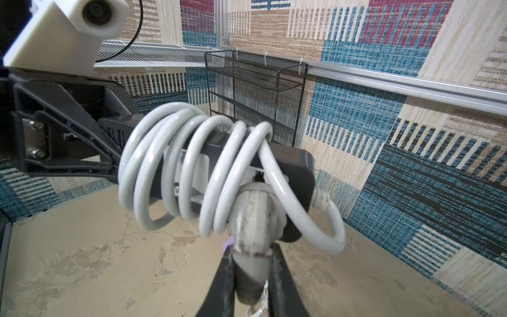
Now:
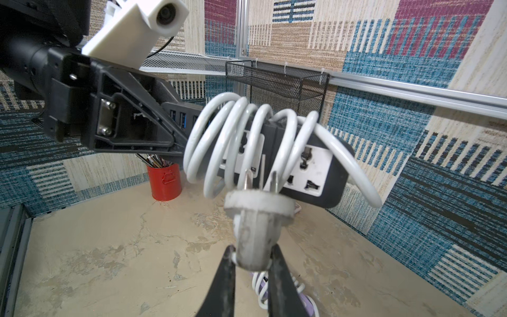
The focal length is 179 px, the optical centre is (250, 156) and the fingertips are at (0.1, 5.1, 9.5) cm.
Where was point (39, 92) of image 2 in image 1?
out of view
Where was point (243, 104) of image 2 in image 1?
[179, 120]
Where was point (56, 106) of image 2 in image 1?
out of view
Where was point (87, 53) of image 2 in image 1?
[8, 63]
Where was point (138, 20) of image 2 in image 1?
[63, 21]
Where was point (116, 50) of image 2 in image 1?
[45, 57]
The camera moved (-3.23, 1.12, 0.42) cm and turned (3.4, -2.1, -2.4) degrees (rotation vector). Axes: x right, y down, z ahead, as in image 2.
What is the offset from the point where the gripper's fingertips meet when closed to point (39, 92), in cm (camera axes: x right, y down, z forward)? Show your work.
In image 1: out of view, so can't triangulate
Depth ≈ 13.7 cm
Right of the camera ≈ -16.2 cm
Down from the camera ≈ -4.6 cm
Offset = (right, down, depth) - fingertips = (-16.2, -4.6, 13.7) - (0.1, 5.1, 9.5) = (-16.3, -9.7, 4.2) cm
Between the fingers? no
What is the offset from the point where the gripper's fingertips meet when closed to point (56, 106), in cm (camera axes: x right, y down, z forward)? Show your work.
In image 1: out of view, so can't triangulate
Depth ≈ 13.0 cm
Right of the camera ≈ -14.2 cm
Down from the camera ≈ -3.4 cm
Offset = (right, down, depth) - fingertips = (-14.2, -3.4, 13.0) - (0.1, 5.1, 9.5) = (-14.3, -8.5, 3.5) cm
Between the fingers? no
